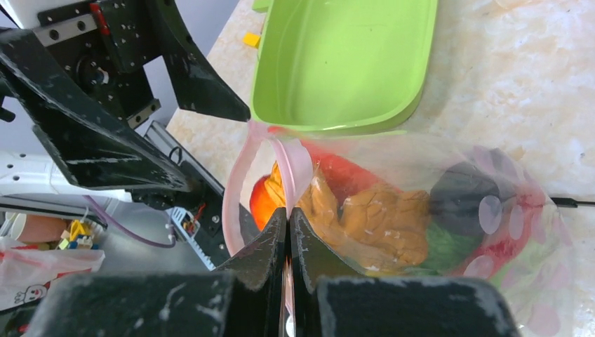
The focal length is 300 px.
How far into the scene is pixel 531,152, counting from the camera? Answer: I'd estimate 34.3 centimetres.
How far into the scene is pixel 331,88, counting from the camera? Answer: I'd estimate 51.4 centimetres.
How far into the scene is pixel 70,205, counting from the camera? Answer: I'd estimate 74.9 centimetres.
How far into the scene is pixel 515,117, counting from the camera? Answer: I'd estimate 36.1 centimetres.
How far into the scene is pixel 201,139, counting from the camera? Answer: I'd estimate 67.8 centimetres.
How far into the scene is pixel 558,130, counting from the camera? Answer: I'd estimate 33.5 centimetres.
